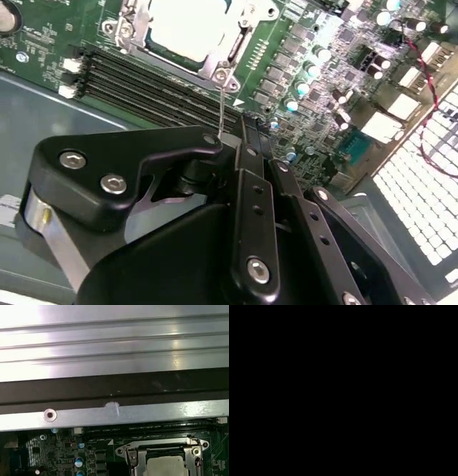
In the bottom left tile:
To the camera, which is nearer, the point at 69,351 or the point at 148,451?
the point at 148,451

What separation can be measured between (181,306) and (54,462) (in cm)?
23.3

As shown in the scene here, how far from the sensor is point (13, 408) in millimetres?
75

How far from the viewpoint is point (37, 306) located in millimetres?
241

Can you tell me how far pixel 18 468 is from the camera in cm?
21.4

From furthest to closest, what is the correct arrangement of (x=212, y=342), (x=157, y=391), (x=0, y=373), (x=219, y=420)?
(x=212, y=342) → (x=0, y=373) → (x=219, y=420) → (x=157, y=391)

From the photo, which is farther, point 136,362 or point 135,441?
point 136,362

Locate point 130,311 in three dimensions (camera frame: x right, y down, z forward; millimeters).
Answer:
(19, -95, 249)

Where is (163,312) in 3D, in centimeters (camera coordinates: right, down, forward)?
(5.9, -9.4, 25.1)

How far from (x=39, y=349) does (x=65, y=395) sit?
193mm

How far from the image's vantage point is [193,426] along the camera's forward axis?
22.9 centimetres

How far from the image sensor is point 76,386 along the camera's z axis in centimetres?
7.5

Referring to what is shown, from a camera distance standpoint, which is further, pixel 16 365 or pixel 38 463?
pixel 16 365

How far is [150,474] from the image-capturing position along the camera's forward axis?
0.22 metres

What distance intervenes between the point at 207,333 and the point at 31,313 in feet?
0.70

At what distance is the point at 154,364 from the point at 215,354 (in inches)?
3.02

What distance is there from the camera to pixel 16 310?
240mm

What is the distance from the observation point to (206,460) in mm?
232

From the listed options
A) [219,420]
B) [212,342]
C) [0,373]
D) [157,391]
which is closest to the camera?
[157,391]

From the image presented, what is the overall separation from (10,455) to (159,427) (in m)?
0.16

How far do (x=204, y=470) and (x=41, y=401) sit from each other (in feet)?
0.72

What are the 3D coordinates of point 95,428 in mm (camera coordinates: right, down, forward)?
(-20, 41, 222)

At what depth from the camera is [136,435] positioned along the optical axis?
0.23 m
